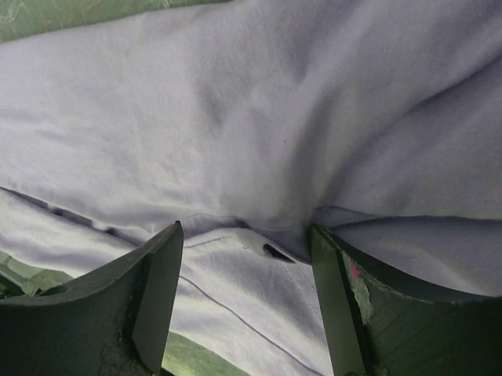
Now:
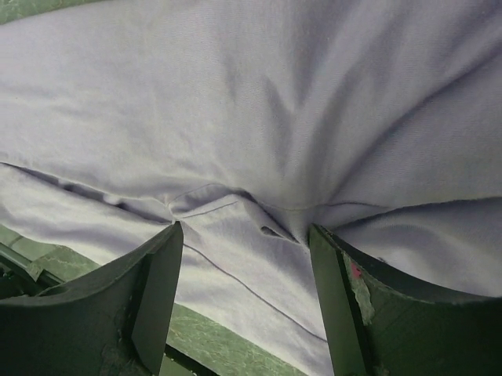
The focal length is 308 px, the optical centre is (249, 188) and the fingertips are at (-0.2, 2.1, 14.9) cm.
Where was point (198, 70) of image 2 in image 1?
[175, 102]
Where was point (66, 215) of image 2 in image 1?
[56, 239]
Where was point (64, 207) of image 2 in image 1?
[54, 231]
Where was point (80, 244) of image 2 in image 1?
[72, 269]
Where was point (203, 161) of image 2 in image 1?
[190, 190]
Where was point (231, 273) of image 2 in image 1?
[224, 304]
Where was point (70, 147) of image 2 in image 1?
[56, 172]
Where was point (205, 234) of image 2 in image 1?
[193, 267]
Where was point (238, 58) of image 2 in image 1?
[217, 88]
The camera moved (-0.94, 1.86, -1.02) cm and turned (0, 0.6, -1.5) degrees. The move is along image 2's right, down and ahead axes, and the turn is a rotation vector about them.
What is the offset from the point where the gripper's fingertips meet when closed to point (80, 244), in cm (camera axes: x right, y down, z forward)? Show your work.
Match in image 1: (72, 269)
Lens distortion: small
With the camera's turn undone = (72, 269) rotated by (0, -0.6, 1.5) degrees = (66, 265)
Disparity in y = 265 − 244 = 21 px
Pixels from centre = 265 − 188 = 77 px
Depth = (focal length × move down − pixels from centre × move ahead) / disparity = (308 × 1.86 − 77 × (-1.02)) / 21 = (572.88 − (-78.54)) / 21 = 651.42 / 21 = 31.0 cm
Right of the camera ≈ -17.2 cm
Down from the camera ≈ 5.7 cm
From the fingertips = (right, down, depth) − fingertips = (-17.2, 5.7, 31.0) − (-0.2, 2.1, 14.9) = (-17.0, 3.6, 16.1) cm
If I closed now, would that point be between the fingertips? no
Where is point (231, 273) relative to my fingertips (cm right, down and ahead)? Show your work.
Match in image 1: (224, 304)
Lens distortion: small
With the camera's turn undone = (224, 304) rotated by (0, -0.6, 1.5) degrees = (218, 303)
Disparity in y = 303 − 273 = 30 px
Pixels from centre = 303 − 188 = 115 px
Depth = (focal length × move down − pixels from centre × move ahead) / disparity = (308 × 1.86 − 115 × (-1.02)) / 30 = (572.88 − (-117.3)) / 30 = 690.18 / 30 = 23.0 cm
Right of the camera = (x − centre x) × depth / focal length = (231 − 249) × 23.0 / 308 = -1.3 cm
Down from the camera = (y − centre y) × depth / focal length = (273 − 188) × 23.0 / 308 = 6.3 cm
From the fingertips = (right, down, depth) − fingertips = (-1.3, 6.3, 23.0) − (-0.2, 2.1, 14.9) = (-1.1, 4.2, 8.1) cm
If I closed now, would that point be between the fingertips? no
